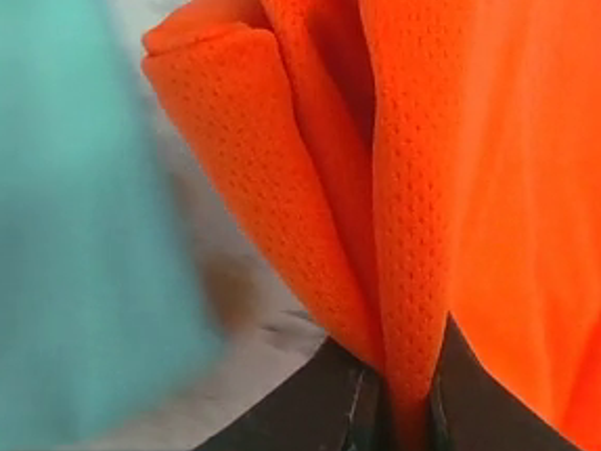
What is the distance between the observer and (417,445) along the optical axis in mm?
100

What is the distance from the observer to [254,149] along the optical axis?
0.11 m

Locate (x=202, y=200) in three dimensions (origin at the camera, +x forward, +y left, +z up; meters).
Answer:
(0.298, 0.034, 0.009)

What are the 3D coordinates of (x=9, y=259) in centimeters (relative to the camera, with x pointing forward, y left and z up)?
(27.4, 9.1, -1.1)

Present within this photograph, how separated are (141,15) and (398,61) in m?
0.21

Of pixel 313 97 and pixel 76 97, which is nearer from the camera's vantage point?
pixel 313 97

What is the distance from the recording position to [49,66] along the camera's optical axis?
0.27 m

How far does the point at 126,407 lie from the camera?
277 mm

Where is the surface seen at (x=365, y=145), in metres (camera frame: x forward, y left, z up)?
(0.109, -0.009, 0.011)

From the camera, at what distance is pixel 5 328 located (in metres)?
0.28

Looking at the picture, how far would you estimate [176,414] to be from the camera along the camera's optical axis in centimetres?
30.3

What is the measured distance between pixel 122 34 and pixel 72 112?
40mm

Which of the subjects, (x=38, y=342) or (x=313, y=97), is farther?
(x=38, y=342)

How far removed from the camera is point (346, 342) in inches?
4.33

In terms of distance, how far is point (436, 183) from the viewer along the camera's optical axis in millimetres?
103

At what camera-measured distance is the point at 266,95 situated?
0.11 metres

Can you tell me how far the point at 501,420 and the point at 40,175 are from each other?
8.50 inches

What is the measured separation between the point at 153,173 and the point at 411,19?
0.606 feet

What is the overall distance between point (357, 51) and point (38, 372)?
20.3cm

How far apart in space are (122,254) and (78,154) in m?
0.04
